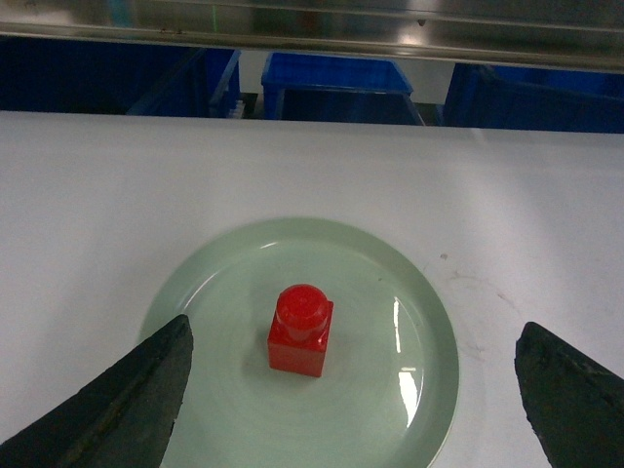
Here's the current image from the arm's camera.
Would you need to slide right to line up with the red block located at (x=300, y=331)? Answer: no
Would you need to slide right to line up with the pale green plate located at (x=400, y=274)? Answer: yes
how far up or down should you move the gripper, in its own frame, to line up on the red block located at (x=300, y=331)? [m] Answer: down: 0.067 metres
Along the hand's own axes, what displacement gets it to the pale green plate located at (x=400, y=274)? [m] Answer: right: 0.044 metres; down: 0.086 metres; forward: 0.148 metres
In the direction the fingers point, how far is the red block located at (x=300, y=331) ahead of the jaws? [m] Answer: approx. 0.070 metres
